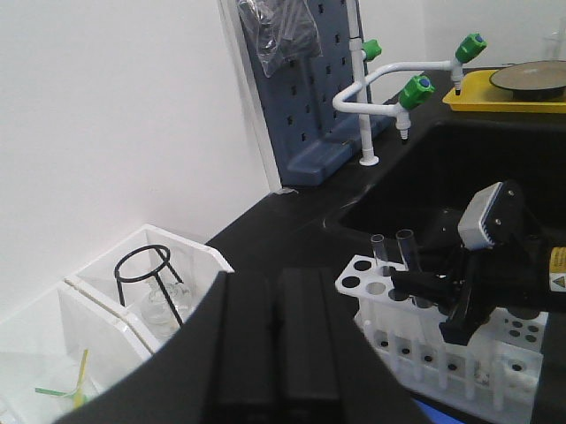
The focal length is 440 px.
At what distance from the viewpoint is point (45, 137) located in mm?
618

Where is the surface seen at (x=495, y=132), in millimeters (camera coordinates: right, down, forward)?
(527, -138, 1022)

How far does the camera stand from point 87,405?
6.8 centimetres

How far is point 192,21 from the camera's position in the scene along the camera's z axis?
2.546 feet

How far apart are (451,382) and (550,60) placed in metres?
1.12

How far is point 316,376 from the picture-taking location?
7.7 centimetres

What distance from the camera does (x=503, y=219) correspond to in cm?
37.7

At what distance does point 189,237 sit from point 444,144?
69.2cm

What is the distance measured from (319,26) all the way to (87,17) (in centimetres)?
54.0

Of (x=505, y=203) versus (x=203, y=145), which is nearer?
(x=505, y=203)

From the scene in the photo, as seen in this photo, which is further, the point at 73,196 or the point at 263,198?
the point at 263,198

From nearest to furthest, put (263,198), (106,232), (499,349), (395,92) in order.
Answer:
(499,349) < (106,232) < (263,198) < (395,92)

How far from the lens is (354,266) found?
57.7 cm

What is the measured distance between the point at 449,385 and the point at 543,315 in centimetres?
12.5

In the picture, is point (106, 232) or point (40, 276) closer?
point (40, 276)

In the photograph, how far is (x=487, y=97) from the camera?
1.14 meters

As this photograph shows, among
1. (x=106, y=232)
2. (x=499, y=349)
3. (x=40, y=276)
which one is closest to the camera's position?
(x=499, y=349)

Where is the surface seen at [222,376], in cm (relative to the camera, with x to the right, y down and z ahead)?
(-0.8, 3.2, 7.6)

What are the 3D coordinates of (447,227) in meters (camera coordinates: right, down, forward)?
(0.443, 0.090, 1.095)

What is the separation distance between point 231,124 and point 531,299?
638 millimetres

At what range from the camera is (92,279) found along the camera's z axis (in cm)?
68.2

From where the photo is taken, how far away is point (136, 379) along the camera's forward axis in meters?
0.07

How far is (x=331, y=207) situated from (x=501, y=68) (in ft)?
2.52
